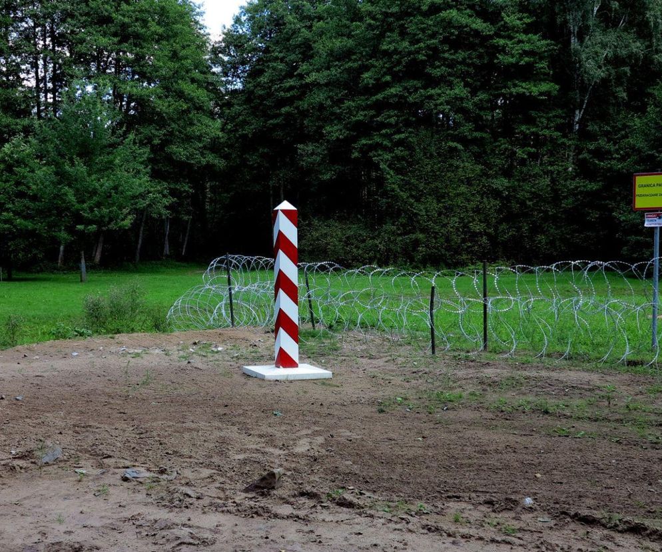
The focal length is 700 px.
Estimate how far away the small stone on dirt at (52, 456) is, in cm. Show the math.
Endpoints: (41, 455), (62, 455)
True span ≈ 15.9 cm
Span in the image = 62 − 41 = 21 px
Depth = focal length × true span / span in the image = 700 × 15.9 / 21 = 530.0 cm
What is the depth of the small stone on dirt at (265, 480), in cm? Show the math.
Endpoints: (246, 492), (279, 469)
True span ≈ 26.2 cm
Span in the image = √((279 − 246)² + (492 − 469)²) = 40 px
Depth = focal length × true span / span in the image = 700 × 26.2 / 40 = 458.5 cm
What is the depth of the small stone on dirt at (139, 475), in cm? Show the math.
Endpoints: (121, 476), (156, 475)
True span ≈ 24.7 cm
Span in the image = √((156 − 121)² + (476 − 475)²) = 35 px
Depth = focal length × true span / span in the image = 700 × 24.7 / 35 = 494.0 cm
